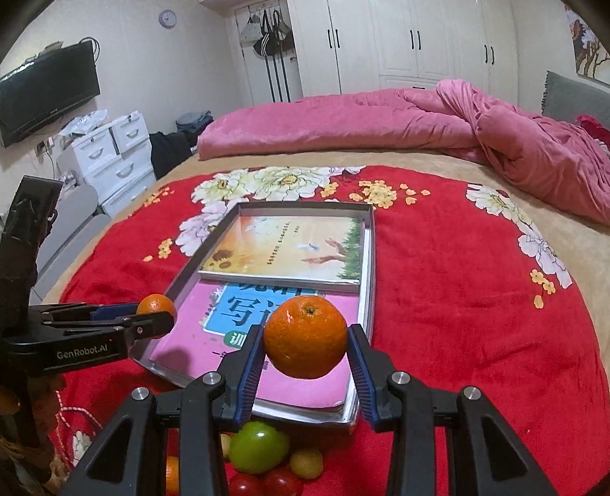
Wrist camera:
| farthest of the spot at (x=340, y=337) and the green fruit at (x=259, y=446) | The green fruit at (x=259, y=446) |
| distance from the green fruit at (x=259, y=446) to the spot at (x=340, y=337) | 11.2 centimetres |
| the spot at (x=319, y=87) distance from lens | 217.9 centimetres |
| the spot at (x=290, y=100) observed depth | 285.8 centimetres |
